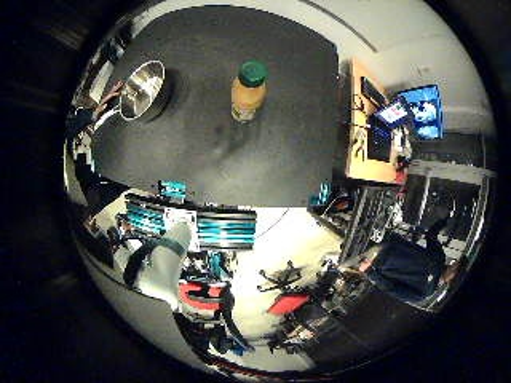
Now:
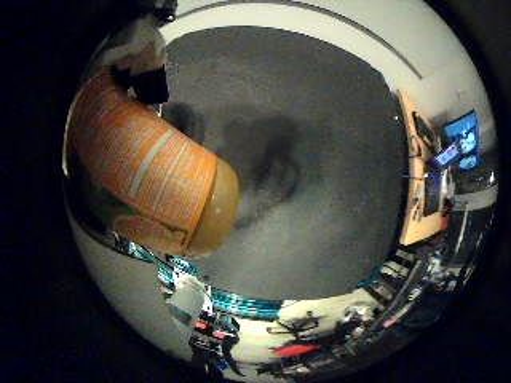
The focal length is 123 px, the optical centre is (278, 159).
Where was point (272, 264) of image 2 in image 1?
[242, 168]
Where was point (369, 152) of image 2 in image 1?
[309, 97]
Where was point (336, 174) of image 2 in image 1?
[282, 108]
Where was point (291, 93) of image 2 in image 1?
[254, 57]
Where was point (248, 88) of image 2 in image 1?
[223, 54]
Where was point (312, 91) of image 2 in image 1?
[269, 56]
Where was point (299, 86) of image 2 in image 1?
[260, 53]
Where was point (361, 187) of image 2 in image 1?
[302, 119]
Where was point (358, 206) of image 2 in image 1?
[300, 131]
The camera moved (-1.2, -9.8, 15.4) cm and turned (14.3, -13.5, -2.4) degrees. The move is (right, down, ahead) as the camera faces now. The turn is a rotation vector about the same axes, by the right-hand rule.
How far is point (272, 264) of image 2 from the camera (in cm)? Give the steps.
In image 1: (242, 168)
Lens distortion: too large to triangulate
Estimated depth ~ 19.8 cm
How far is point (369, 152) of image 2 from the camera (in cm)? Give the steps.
In image 1: (309, 97)
Lens distortion: too large to triangulate
Estimated depth ~ 27.4 cm
